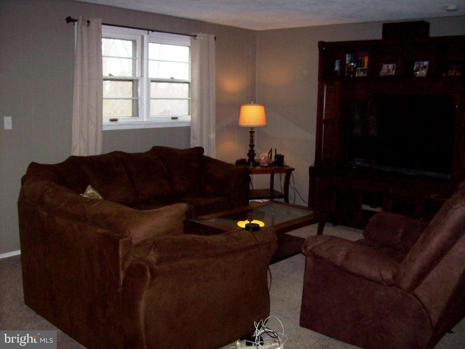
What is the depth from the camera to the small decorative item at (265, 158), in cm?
635.9
